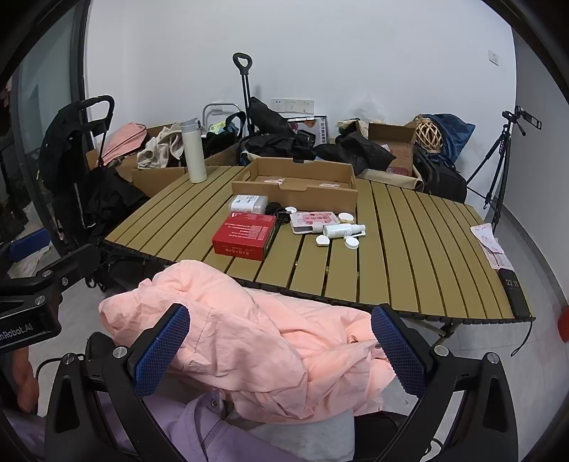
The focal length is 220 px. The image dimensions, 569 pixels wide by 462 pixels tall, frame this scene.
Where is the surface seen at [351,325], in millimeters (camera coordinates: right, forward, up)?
(106, 297, -125)

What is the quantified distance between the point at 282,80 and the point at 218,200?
36.61 inches

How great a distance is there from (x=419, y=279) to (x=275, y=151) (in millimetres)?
767

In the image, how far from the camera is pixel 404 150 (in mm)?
768

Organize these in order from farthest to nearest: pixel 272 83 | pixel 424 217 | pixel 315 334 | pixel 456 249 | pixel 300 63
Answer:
pixel 272 83 > pixel 300 63 > pixel 424 217 > pixel 456 249 > pixel 315 334

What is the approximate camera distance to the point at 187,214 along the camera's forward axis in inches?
21.62

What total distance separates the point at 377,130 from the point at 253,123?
618mm

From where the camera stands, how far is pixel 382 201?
0.59 m

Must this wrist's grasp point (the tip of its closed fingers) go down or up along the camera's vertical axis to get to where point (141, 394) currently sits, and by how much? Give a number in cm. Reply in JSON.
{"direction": "down", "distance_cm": 2.1}

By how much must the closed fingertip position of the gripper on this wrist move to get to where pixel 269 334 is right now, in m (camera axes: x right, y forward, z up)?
(-0.011, 0.061, -0.050)

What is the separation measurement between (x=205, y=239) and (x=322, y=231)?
0.25 meters

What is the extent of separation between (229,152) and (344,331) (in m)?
1.02

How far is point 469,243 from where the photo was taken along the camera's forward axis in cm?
43.7

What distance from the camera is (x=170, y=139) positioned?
0.84 meters

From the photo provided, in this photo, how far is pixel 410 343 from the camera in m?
0.07

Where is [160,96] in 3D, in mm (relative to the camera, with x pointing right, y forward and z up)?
(-903, 1192, 1087)

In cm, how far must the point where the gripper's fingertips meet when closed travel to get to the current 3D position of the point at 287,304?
17.9

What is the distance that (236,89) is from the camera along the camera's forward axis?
3.578 ft

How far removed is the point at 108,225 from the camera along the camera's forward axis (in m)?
0.77

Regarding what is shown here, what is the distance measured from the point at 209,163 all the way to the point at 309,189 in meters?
0.62

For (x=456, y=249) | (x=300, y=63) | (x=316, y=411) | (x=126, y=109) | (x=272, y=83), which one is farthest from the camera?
(x=126, y=109)

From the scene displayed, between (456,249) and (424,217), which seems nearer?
(456,249)

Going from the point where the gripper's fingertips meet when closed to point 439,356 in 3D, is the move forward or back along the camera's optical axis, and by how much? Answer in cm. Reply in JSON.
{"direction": "back", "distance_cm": 7.1}

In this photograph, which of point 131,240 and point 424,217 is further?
point 424,217

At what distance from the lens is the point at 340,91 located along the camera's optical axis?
3.175ft

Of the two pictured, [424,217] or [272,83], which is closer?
[424,217]

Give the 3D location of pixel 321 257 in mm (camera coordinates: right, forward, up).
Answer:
(78, 415, -31)
